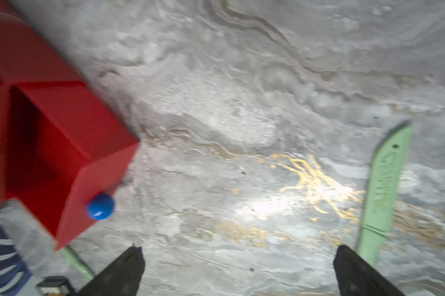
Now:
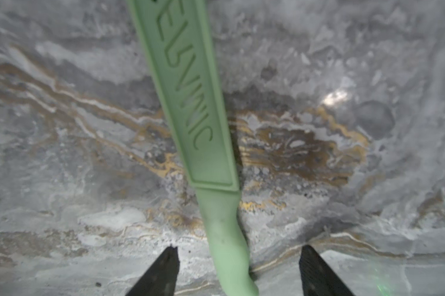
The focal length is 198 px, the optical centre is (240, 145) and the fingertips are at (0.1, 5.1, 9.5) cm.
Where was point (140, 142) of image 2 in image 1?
[340, 199]
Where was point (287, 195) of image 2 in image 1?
[409, 246]
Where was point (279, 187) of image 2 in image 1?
[405, 240]
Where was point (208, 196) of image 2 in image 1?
[369, 233]
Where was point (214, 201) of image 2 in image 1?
[371, 237]
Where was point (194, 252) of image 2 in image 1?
[332, 265]
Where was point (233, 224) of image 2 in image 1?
[374, 253]
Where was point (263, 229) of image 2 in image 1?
[386, 263]
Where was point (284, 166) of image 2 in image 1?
[412, 230]
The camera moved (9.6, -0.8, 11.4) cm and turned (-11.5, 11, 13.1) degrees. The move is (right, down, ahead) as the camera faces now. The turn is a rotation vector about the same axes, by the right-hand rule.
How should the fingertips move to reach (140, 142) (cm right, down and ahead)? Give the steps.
Same point in image 1: (340, 199)
Lens distortion: small
Corrected for the turn = (340, 199) rotated by (11.5, -11, -13.1) degrees = (299, 138)
Parallax in x = 299 − 140 = 159 px
Pixels from centre = 299 − 240 = 59 px
Depth = (focal length × move right − pixels from centre × move ahead) ÷ parallax = (198 × 9.6 − 59 × 11.4) ÷ 159 = (1900.8 − 672.6) ÷ 159 = 1228.2 ÷ 159 = 7.7 cm
Right of the camera = (x − centre x) × depth ÷ focal length = (140 − 240) × 7.7 ÷ 198 = -3.9 cm
Down from the camera = (y − centre y) × depth ÷ focal length = (142 − 145) × 7.7 ÷ 198 = -0.1 cm
From the fingertips = (right, down, depth) − fingertips = (-3.9, -0.1, 7.7) − (0.1, 5.1, 9.5) = (-4.0, -5.2, -1.8) cm
If I closed now, would that point be between the fingertips? no
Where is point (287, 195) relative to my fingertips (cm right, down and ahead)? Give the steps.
Same point in image 1: (409, 246)
Lens distortion: small
Corrected for the turn = (409, 246) rotated by (11.5, -11, -13.1) degrees = (356, 162)
Parallax in x = 356 − 287 = 69 px
Pixels from centre = 356 − 240 = 116 px
Depth = (focal length × move right − pixels from centre × move ahead) ÷ parallax = (198 × 9.6 − 116 × 11.4) ÷ 69 = (1900.8 − 1322.4) ÷ 69 = 578.4 ÷ 69 = 8.4 cm
Right of the camera = (x − centre x) × depth ÷ focal length = (287 − 240) × 8.4 ÷ 198 = 2.0 cm
Down from the camera = (y − centre y) × depth ÷ focal length = (195 − 145) × 8.4 ÷ 198 = 2.1 cm
From the fingertips = (right, down, depth) − fingertips = (2.0, 2.1, 8.4) − (0.1, 5.1, 9.5) = (1.9, -3.0, -1.1) cm
If I closed now, would that point be between the fingertips? no
